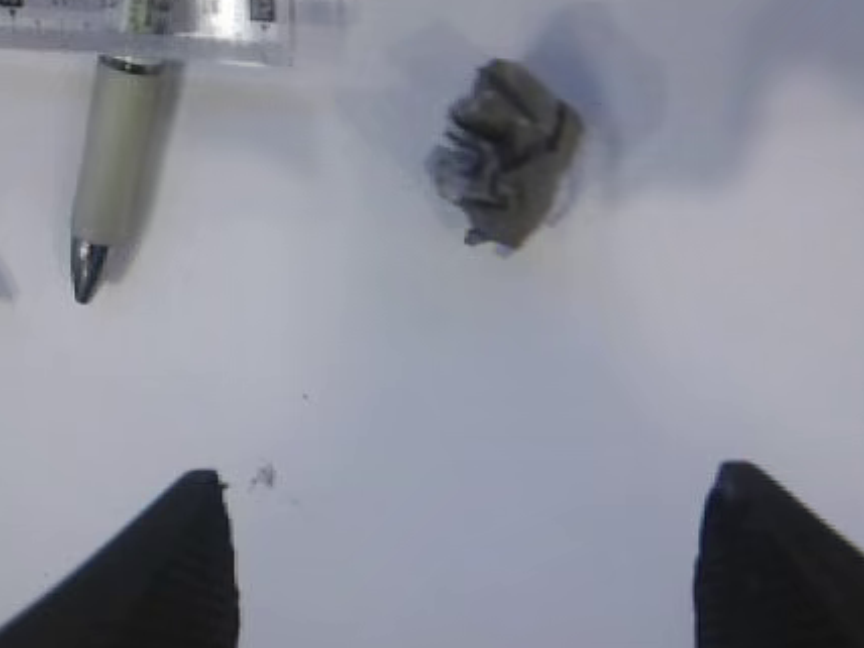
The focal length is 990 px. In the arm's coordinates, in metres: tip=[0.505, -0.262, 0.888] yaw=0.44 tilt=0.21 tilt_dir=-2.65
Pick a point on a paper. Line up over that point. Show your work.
Paper: pixel (509, 148)
Where the gripper would land: (541, 233)
Error right in the picture ≈ -0.004 m
Error up in the picture ≈ 0.024 m
Picture right, in the arm's axes = (cos(yaw), sin(yaw)) = (cos(0.44), sin(0.44)) = (0.905, 0.426)
Picture up, in the arm's axes = (-sin(yaw), cos(yaw)) = (-0.426, 0.905)
Move = error right × picture right + error up × picture up = -0.004 × (0.905, 0.426) + 0.024 × (-0.426, 0.905) = (-0.014, 0.020) m
New position = tip + move = (0.505, -0.262) + (-0.014, 0.020) = (0.491, -0.242) m
Distance to move = √((-0.014)² + 0.020²) = 0.024 m
Lined up to begin with (within 0.02 m)? 0.024 ≥ 0.02, so no
